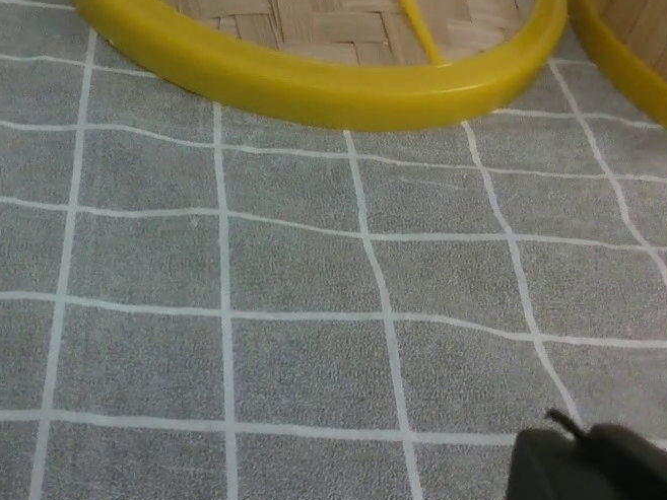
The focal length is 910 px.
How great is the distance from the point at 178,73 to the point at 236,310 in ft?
0.350

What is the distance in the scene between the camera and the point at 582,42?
0.426 m

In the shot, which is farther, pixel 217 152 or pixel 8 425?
pixel 217 152

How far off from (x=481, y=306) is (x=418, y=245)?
30 millimetres

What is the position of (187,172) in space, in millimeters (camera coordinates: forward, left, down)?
(305, 49, -26)

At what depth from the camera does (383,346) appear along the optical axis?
27.1 centimetres

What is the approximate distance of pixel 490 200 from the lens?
13.16 inches

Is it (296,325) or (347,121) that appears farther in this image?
(347,121)

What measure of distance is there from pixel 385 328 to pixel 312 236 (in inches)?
1.62

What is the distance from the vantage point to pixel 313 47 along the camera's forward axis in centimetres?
33.9

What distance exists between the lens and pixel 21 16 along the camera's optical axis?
1.134 ft

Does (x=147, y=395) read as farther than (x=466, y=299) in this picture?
No

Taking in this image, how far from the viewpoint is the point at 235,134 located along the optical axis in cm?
32.6

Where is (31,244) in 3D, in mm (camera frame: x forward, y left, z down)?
(264, 89, -2)

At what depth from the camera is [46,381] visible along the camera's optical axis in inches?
9.13

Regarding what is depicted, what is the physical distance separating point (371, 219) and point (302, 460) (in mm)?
101

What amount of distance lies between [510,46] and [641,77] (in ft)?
0.199

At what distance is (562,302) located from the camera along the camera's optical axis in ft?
1.000

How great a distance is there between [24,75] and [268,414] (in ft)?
0.530

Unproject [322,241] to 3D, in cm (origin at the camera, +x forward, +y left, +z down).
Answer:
(29.7, 0.4, -0.3)

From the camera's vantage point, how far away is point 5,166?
11.25 inches
